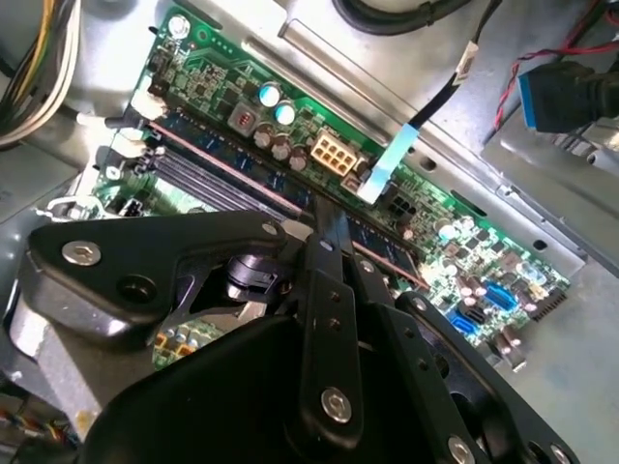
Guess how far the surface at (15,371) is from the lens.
Somewhere near 74mm.
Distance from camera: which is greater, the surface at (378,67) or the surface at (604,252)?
I'd go with the surface at (378,67).
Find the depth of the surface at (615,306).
192mm from the camera.
